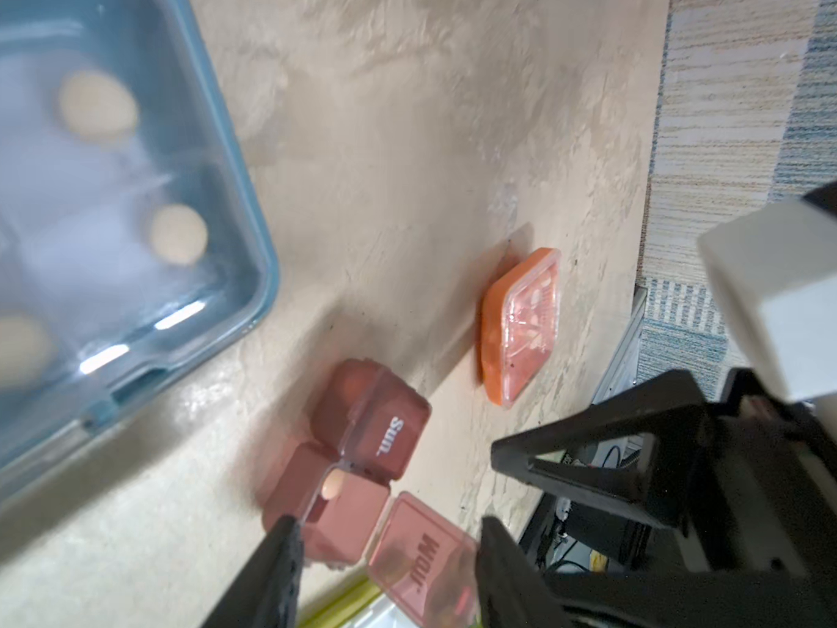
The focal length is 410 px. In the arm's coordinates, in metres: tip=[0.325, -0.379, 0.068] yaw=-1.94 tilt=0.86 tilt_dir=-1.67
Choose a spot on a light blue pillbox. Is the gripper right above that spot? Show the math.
Light blue pillbox: pixel (16, 204)
Spot straight below the gripper: (310, 478)
Offset right in the picture ≈ -0.048 m
Offset up in the picture ≈ 0.071 m
Picture right, in the arm's axes = (cos(yaw), sin(yaw)) = (cos(-1.94), sin(-1.94)) = (-0.361, -0.933)
Picture up, in the arm's axes = (-sin(yaw), cos(yaw)) = (0.933, -0.361)
Move = offset right * picture right + offset up * picture up = -0.048 * (-0.361, -0.933) + 0.071 * (0.933, -0.361) = (0.084, 0.019) m
Goal = tip + move = (0.325, -0.379) + (0.084, 0.019) = (0.409, -0.360) m
Length of the move = sqrt(0.084^2 + 0.019^2) = 0.086 m
Lined up (within 0.02 m)? 0.086 >= 0.02, so no
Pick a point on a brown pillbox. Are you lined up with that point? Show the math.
Brown pillbox: pixel (365, 433)
Spot straight below the gripper: (310, 478)
Offset right in the picture ≈ 0.018 m
Offset up in the picture ≈ 0.006 m
Picture right, in the arm's axes = (cos(yaw), sin(yaw)) = (cos(-1.94), sin(-1.94)) = (-0.361, -0.933)
Picture up, in the arm's axes = (-sin(yaw), cos(yaw)) = (0.933, -0.361)
Move = offset right * picture right + offset up * picture up = 0.018 * (-0.361, -0.933) + 0.006 * (0.933, -0.361) = (-0.001, -0.019) m
Goal = tip + move = (0.325, -0.379) + (-0.001, -0.019) = (0.324, -0.398) m
Length of the move = sqrt((-0.001)^2 + (-0.019)^2) = 0.019 m
Lined up (within 0.02 m)? 0.019 < 0.02, so yes
